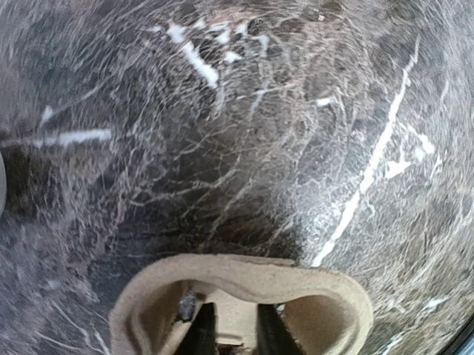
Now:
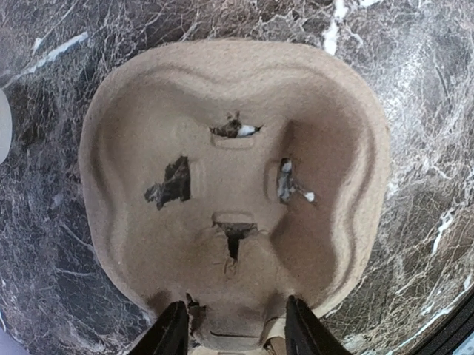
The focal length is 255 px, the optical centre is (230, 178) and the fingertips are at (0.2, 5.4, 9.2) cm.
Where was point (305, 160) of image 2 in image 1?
[297, 315]
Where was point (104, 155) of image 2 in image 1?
[137, 322]
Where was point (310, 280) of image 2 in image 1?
out of view
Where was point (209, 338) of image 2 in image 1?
out of view
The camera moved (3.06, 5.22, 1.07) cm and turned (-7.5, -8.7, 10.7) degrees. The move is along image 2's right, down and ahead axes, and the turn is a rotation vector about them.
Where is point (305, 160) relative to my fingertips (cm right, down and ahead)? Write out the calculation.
Match in image 1: (297, 315)
Lens distortion: too large to triangulate
Estimated depth ~ 10.3 cm
Right of the camera = (x - centre x) * depth / focal length = (305 - 230) * 10.3 / 255 = 3.0 cm
Down from the camera = (y - centre y) * depth / focal length = (160 - 178) * 10.3 / 255 = -0.7 cm
Offset = (right, down, depth) - fingertips = (3.0, -0.7, 10.3) - (0.2, 5.4, 9.2) = (2.8, -6.1, 1.1) cm
Between the fingers? no
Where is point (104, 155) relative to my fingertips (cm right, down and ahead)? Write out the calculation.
Match in image 1: (137, 322)
Lens distortion: too large to triangulate
Estimated depth ~ 7.8 cm
Right of the camera ~ -4.2 cm
Down from the camera ~ -0.8 cm
Offset = (right, down, depth) - fingertips = (-4.2, -0.8, 7.8) - (0.2, 5.4, 9.2) = (-4.4, -6.2, -1.4) cm
Between the fingers? no
